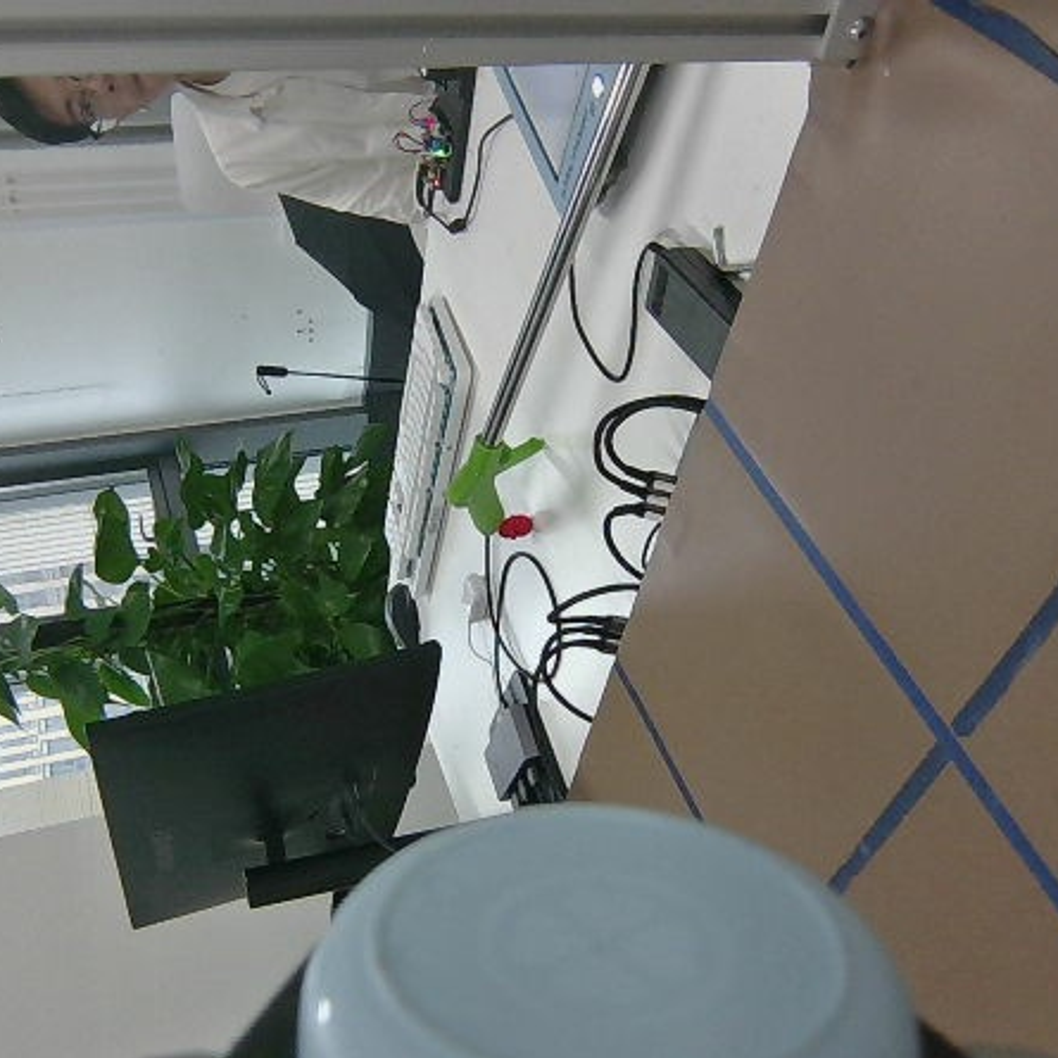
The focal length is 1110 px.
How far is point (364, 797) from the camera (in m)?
1.16
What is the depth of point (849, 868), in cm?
57.9
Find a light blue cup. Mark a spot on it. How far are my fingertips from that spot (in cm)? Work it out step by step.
Where the fingertips would meet: at (564, 968), depth ≈ 16.0 cm
Light blue cup: at (597, 973), depth ≈ 10.9 cm
Ahead = object depth − fingertip depth = 10.9 − 16.0 = -5.1 cm
Right of the fingertips ≈ 0.0 cm
Down from the fingertips ≈ -1.8 cm
Straight-line distance = √(ahead² + right² + down²) = √((-5.1)² + 0.0² + (-1.8)²) = 5.4 cm
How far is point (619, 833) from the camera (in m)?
0.13
